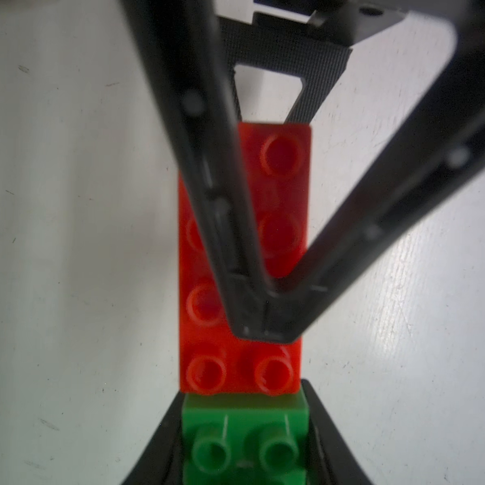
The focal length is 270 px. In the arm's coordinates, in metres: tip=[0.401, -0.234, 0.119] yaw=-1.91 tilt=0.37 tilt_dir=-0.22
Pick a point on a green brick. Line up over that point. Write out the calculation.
Green brick: pixel (243, 431)
Where the gripper would land: (249, 392)
Offset right in the picture ≈ 0.000 m
Offset up in the picture ≈ 0.008 m, ignoring height (the point only appears below the landing spot because of the viewpoint)
Picture right, in the arm's axes = (cos(yaw), sin(yaw)) = (cos(-1.91), sin(-1.91)) = (-0.333, -0.943)
Picture up, in the arm's axes = (-sin(yaw), cos(yaw)) = (0.943, -0.333)
Move = offset right × picture right + offset up × picture up = 0.000 × (-0.333, -0.943) + 0.008 × (0.943, -0.333) = (0.008, -0.003) m
Target = tip + move = (0.401, -0.234) + (0.008, -0.003) = (0.409, -0.237) m
Length of the move = √(0.008² + (-0.003)²) = 0.009 m
Lined up before moving (within 0.02 m)? 0.009 < 0.02, so yes
